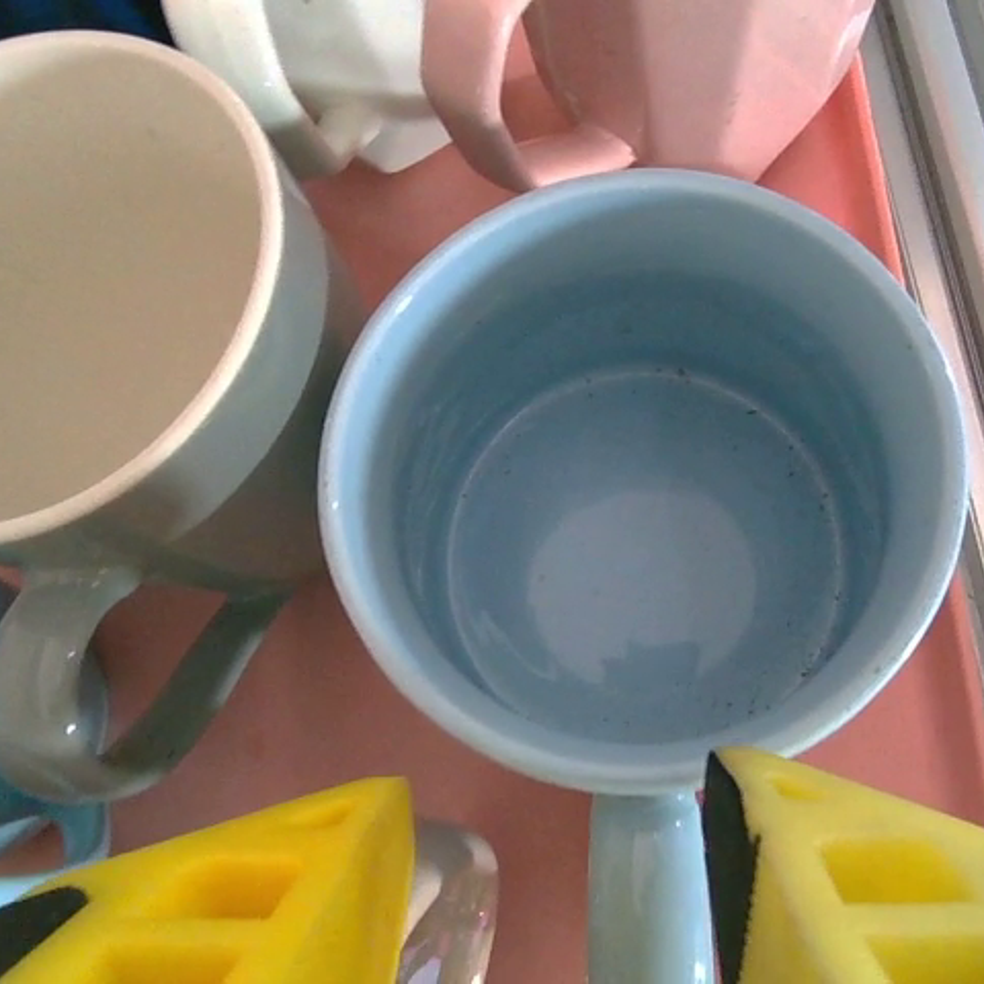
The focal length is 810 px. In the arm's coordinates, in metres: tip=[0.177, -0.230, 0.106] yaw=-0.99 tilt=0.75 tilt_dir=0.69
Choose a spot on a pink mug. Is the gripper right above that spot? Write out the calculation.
Pink mug: at (679, 72)
Going straight down, the gripper lands at: (563, 787)
Error right in the picture ≈ 0.022 m
Error up in the picture ≈ 0.136 m
Picture right, in the arm's axes = (cos(yaw), sin(yaw)) = (cos(-0.99), sin(-0.99)) = (0.549, -0.836)
Picture up, in the arm's axes = (-sin(yaw), cos(yaw)) = (0.836, 0.549)
Move = error right × picture right + error up × picture up = 0.022 × (0.549, -0.836) + 0.136 × (0.836, 0.549) = (0.126, 0.056) m
New position = tip + move = (0.177, -0.230) + (0.126, 0.056) = (0.303, -0.174) m
Length of the move = √(0.126² + 0.056²) = 0.138 m
Lined up (within 0.02 m)? 0.138 ≥ 0.02, so no
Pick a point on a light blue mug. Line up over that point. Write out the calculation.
Light blue mug: at (648, 493)
Going straight down, the gripper lands at: (563, 787)
Error right in the picture ≈ 0.013 m
Error up in the picture ≈ 0.056 m
Picture right, in the arm's axes = (cos(yaw), sin(yaw)) = (cos(-0.99), sin(-0.99)) = (0.549, -0.836)
Picture up, in the arm's axes = (-sin(yaw), cos(yaw)) = (0.836, 0.549)
Move = error right × picture right + error up × picture up = 0.013 × (0.549, -0.836) + 0.056 × (0.836, 0.549) = (0.054, 0.020) m
New position = tip + move = (0.177, -0.230) + (0.054, 0.020) = (0.231, -0.210) m
Length of the move = √(0.054² + 0.020²) = 0.058 m
Already lined up (within 0.02 m)? 0.058 ≥ 0.02, so no
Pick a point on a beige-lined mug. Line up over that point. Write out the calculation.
Beige-lined mug: at (74, 288)
Going straight down, the gripper lands at: (563, 787)
Error right in the picture ≈ -0.080 m
Error up in the picture ≈ 0.078 m
Picture right, in the arm's axes = (cos(yaw), sin(yaw)) = (cos(-0.99), sin(-0.99)) = (0.549, -0.836)
Picture up, in the arm's axes = (-sin(yaw), cos(yaw)) = (0.836, 0.549)
Move = error right × picture right + error up × picture up = -0.080 × (0.549, -0.836) + 0.078 × (0.836, 0.549) = (0.021, 0.110) m
New position = tip + move = (0.177, -0.230) + (0.021, 0.110) = (0.198, -0.120) m
Length of the move = √(0.021² + 0.110²) = 0.112 m
Already lined up (within 0.02 m)? 0.112 ≥ 0.02, so no
